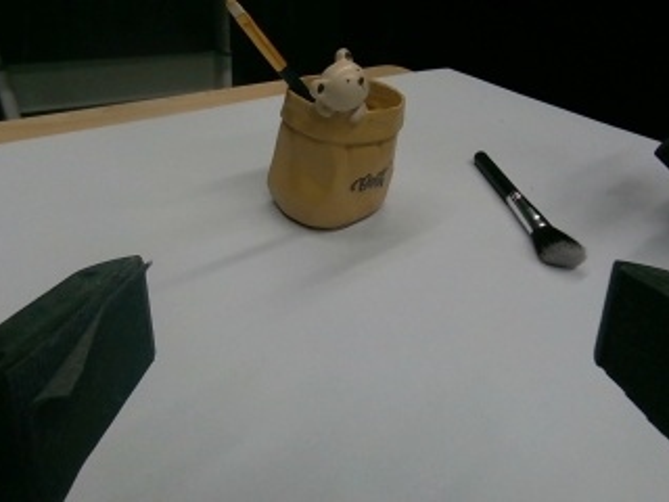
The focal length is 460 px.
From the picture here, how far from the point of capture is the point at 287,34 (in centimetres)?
182.1

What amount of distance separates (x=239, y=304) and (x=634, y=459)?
0.188 m

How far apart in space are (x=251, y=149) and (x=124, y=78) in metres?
1.450

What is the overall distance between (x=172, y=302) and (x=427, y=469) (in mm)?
141

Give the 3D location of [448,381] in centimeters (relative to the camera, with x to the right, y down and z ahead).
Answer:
(5.2, 6.0, 20.8)

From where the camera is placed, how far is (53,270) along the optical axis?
0.769 ft

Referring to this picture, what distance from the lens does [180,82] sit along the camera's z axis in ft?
5.499

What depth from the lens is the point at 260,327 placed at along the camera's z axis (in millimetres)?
220

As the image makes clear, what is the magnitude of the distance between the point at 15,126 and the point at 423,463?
0.438 meters

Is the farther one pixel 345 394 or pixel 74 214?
pixel 74 214

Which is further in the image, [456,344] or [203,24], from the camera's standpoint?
[203,24]

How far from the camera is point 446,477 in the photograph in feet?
0.561

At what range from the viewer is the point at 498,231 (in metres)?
0.321

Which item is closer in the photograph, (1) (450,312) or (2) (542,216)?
(1) (450,312)

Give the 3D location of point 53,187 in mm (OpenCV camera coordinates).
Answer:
(-187, -42, 299)

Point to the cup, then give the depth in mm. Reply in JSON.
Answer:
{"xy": [329, 155], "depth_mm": 263}

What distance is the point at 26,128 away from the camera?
40.0 centimetres

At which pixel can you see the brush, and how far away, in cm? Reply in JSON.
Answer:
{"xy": [527, 210], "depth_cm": 32.5}

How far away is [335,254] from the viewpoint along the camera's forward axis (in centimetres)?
27.5
